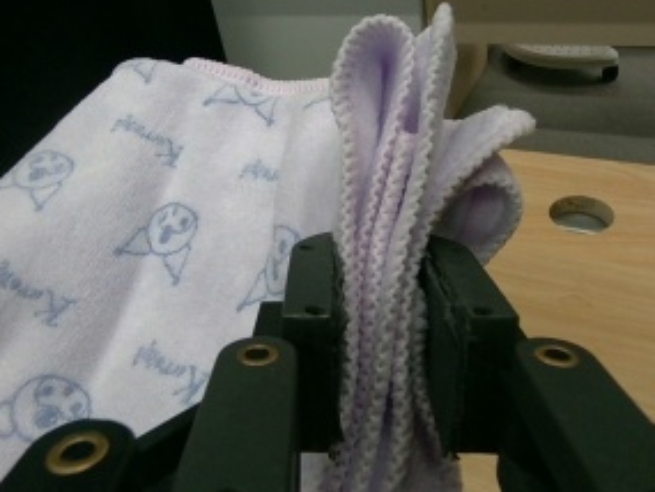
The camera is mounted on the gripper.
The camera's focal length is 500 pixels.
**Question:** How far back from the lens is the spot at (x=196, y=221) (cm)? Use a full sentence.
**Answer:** From the lens, the spot at (x=196, y=221) is about 14.4 cm away.

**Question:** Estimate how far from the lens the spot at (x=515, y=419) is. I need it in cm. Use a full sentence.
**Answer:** The camera sees the spot at (x=515, y=419) at a depth of 7.0 cm.

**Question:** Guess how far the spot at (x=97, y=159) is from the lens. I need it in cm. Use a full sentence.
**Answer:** The z-distance from the camera to the spot at (x=97, y=159) is 16.1 cm.

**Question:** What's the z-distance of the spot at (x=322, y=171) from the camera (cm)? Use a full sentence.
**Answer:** The range from the camera to the spot at (x=322, y=171) is 12.6 cm.

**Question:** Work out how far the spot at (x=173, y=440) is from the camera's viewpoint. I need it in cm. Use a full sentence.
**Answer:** The estimated depth of the spot at (x=173, y=440) from the camera is 6.5 cm.

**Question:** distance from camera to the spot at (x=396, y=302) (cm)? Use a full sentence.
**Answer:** The depth of the spot at (x=396, y=302) is 8.7 cm.

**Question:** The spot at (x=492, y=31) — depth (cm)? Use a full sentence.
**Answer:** The distance between the lens and the spot at (x=492, y=31) is 133.1 cm.

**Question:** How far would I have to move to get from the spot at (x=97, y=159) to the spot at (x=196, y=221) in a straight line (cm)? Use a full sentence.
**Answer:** Measured point to point, the spot at (x=97, y=159) and the spot at (x=196, y=221) are 4.5 cm apart.

